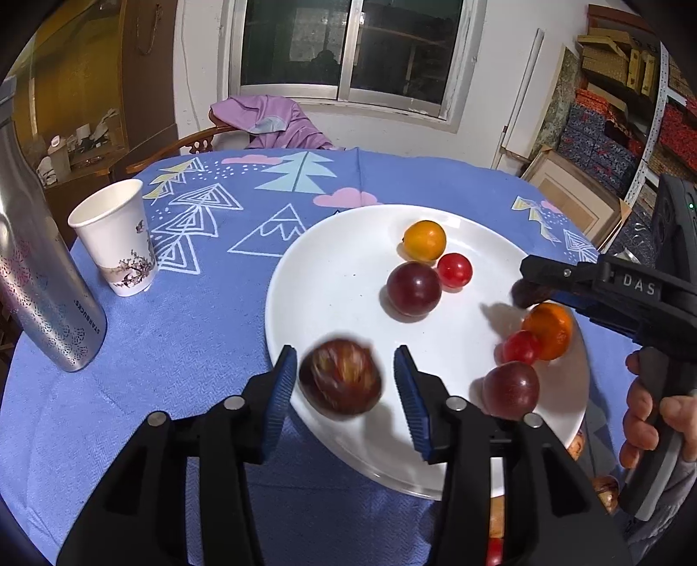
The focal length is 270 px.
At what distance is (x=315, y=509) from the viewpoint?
0.10 m

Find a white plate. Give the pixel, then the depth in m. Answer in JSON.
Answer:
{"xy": [340, 270], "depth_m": 0.218}

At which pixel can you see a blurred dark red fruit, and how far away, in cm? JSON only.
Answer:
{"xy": [340, 377], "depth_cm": 10.9}

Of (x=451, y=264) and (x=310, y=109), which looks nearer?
(x=451, y=264)

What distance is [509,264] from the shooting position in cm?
23.7

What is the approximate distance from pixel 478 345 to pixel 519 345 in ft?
0.12

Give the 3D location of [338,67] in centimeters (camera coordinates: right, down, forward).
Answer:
(-2.8, -105.9, 97.1)

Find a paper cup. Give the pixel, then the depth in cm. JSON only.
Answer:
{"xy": [116, 240], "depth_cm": 14.4}

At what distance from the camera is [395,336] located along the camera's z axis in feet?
0.60

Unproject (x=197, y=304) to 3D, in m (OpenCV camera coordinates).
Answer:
(-0.115, 0.014, 0.188)

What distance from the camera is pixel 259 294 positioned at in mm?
202

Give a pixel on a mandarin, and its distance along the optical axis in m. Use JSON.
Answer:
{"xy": [549, 325], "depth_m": 0.154}

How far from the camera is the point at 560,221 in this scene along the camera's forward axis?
40.2cm

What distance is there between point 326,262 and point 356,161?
26.1cm

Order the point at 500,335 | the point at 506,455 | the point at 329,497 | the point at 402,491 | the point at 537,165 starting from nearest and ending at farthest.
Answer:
the point at 506,455 → the point at 402,491 → the point at 329,497 → the point at 500,335 → the point at 537,165

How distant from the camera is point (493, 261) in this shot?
0.803 feet

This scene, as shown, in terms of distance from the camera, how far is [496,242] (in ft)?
0.81

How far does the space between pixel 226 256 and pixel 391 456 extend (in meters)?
0.21

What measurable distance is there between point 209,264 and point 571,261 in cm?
50.4

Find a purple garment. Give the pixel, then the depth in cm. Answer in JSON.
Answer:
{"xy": [270, 122], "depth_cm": 78.4}

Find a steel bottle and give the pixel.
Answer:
(44, 283)

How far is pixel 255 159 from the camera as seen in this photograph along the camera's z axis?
0.37m
